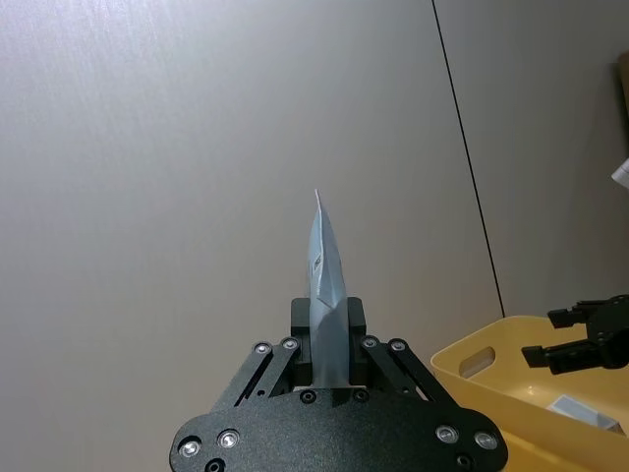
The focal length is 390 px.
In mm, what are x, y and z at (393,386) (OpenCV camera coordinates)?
(28, 53, 136)

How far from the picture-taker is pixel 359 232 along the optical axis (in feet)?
1.668

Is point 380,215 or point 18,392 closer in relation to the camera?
point 18,392

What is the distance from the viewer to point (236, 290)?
435mm

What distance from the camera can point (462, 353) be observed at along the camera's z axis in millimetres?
573

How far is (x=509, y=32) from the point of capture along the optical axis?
0.635 m

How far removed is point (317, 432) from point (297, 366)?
0.042m

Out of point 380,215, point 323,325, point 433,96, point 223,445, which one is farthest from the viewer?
point 433,96

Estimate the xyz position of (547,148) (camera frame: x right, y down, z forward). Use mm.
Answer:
(411, -156, 673)

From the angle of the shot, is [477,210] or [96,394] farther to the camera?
[477,210]

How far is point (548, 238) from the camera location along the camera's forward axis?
0.671 metres

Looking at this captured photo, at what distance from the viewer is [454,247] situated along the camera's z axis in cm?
58.0

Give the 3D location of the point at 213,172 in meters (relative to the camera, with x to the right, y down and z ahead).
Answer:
(-0.111, -0.072, 0.430)

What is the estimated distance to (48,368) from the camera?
0.356m

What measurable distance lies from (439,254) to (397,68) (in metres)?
0.273

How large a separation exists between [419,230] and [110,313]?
15.74 inches

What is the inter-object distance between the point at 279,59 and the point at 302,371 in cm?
41.8

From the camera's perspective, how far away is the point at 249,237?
1.457ft

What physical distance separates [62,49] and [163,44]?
9.5cm

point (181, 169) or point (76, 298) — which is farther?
point (181, 169)

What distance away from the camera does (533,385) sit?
60.7 centimetres

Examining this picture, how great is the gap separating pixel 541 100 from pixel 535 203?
180 millimetres

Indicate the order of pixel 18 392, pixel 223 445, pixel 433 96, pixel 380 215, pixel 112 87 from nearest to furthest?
pixel 223 445 < pixel 18 392 < pixel 112 87 < pixel 380 215 < pixel 433 96
